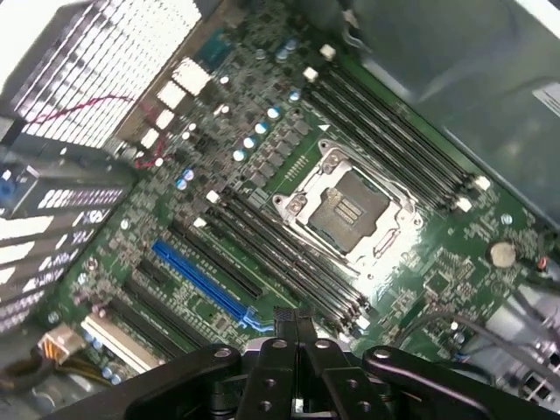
Ranking the spot at pixel column 133, row 279 and the spot at pixel column 543, row 79 by depth, the farther comes out as the spot at pixel column 133, row 279.
Ranking the spot at pixel column 220, row 217 and the spot at pixel column 95, row 174 by depth, the farther comes out as the spot at pixel column 220, row 217.
The Euclidean distance from the spot at pixel column 334, row 61 to the spot at pixel column 368, row 112 measures 0.046 metres.
The range from the camera to the spot at pixel column 334, row 61 is 0.257 metres.
From the viewpoint of this photo, the spot at pixel column 368, row 112 is 0.261 metres away.
In this image, the depth of the spot at pixel column 147, row 129 is roughly 0.255 metres.
